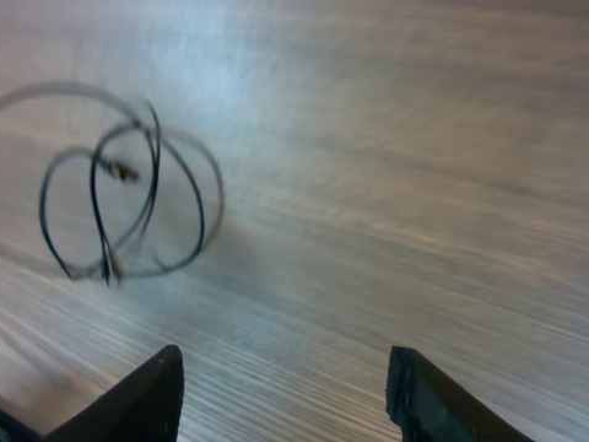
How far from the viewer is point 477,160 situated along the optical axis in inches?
9.77

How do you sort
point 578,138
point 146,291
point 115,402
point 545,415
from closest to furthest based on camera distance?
point 115,402 → point 578,138 → point 545,415 → point 146,291

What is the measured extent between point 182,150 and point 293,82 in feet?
0.364

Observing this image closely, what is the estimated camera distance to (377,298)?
287mm

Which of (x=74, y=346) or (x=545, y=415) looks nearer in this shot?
(x=545, y=415)

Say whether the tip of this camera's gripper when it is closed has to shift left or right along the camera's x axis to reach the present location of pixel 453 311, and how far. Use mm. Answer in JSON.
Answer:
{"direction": "right", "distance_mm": 108}

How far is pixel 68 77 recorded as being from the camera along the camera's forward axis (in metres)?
0.366

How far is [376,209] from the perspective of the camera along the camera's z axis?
0.277 meters

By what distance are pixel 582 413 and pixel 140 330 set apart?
35.4 cm

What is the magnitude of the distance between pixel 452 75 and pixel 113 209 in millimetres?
304

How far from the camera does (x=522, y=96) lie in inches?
9.23

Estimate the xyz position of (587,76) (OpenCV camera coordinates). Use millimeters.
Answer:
(164, -81, 221)

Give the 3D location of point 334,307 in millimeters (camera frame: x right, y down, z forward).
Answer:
(30, 65, 300)

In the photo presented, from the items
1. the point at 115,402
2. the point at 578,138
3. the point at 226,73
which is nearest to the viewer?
the point at 115,402

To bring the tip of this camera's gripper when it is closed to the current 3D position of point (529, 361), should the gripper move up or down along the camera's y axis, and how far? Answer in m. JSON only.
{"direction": "down", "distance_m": 0.056}

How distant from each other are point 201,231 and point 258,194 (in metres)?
0.063

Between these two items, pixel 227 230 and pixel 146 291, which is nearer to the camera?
pixel 227 230

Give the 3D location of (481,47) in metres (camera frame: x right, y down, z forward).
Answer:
(0.112, -0.104, 0.238)

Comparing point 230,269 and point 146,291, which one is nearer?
point 230,269

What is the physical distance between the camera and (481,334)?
0.864 feet

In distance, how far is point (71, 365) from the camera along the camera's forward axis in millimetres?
428

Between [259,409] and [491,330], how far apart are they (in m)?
0.200

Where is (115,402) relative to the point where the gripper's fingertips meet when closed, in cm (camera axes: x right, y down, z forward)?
(-2.9, -0.5, -3.0)

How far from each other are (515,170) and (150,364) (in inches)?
9.34

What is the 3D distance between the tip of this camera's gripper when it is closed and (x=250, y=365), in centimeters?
26.0

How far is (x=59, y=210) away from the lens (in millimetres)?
397

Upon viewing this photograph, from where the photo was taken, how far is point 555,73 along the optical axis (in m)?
0.226
